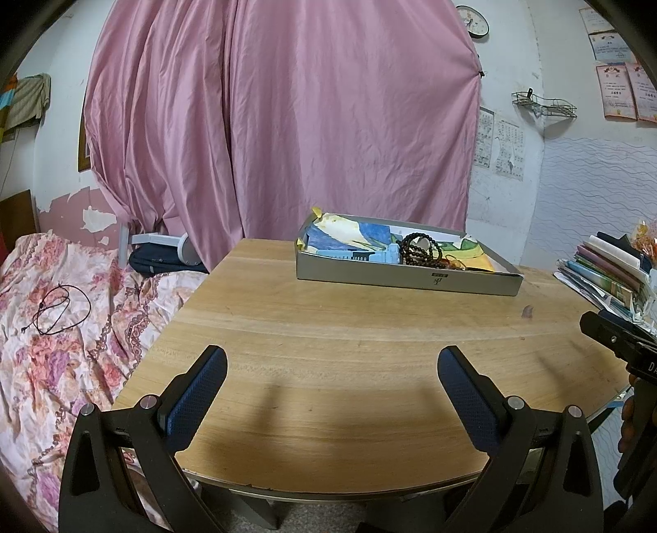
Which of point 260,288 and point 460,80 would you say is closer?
point 260,288

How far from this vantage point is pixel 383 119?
759 mm

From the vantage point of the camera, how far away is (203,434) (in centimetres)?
11.8

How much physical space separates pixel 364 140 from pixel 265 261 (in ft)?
2.25

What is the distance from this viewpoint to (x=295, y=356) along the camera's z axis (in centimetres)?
19.4

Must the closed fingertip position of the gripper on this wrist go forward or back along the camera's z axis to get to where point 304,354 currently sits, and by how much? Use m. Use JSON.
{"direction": "forward", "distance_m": 0.067}

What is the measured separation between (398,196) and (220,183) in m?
0.63

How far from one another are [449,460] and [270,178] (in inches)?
36.19

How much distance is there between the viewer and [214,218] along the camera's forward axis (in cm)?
75.5

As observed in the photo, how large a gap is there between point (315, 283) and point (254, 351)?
13.4 cm

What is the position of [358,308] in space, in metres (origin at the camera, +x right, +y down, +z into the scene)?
(0.030, 0.034, 0.267)

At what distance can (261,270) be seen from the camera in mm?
328

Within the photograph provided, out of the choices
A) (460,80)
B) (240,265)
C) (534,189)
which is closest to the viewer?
(240,265)

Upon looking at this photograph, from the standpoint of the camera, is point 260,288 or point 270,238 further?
point 270,238

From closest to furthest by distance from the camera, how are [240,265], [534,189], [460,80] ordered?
[240,265] < [460,80] < [534,189]

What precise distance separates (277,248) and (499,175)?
1.08m

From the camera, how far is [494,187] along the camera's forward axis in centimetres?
93.4

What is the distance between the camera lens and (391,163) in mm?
831

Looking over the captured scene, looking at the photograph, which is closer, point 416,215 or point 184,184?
point 184,184

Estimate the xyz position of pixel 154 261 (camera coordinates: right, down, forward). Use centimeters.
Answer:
(-59.8, -5.0, 70.6)

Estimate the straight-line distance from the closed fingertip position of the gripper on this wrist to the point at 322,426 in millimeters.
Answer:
60

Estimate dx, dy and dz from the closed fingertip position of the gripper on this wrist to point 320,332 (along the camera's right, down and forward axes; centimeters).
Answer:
(-0.9, 1.6, 9.5)

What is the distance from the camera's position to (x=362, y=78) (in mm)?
693

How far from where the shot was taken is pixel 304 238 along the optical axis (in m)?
0.40

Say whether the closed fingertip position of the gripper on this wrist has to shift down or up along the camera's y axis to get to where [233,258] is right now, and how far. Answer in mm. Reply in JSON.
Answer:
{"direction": "up", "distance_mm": 61}

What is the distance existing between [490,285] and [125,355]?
0.76 metres

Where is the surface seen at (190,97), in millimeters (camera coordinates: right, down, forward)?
(-466, -596, 585)
